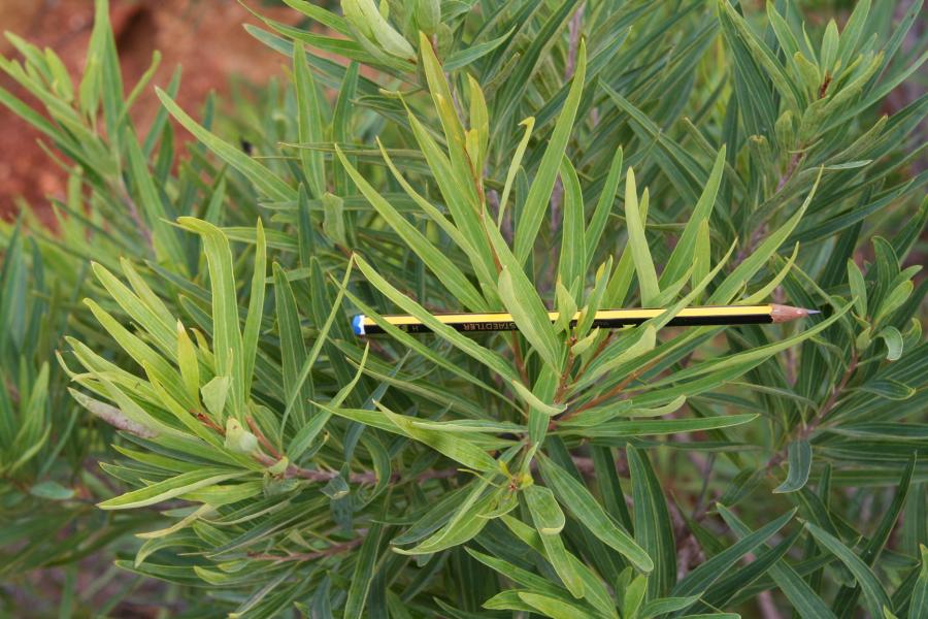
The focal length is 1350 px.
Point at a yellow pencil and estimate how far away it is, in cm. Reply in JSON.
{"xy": [599, 320], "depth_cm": 49.5}
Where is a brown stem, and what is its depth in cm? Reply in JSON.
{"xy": [820, 414], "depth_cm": 59.8}
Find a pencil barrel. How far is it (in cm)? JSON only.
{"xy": [597, 324], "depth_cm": 49.6}
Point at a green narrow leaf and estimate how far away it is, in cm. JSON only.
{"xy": [549, 165], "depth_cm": 47.7}
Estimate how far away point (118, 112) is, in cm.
74.5
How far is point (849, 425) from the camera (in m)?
0.592
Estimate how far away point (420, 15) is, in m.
0.511
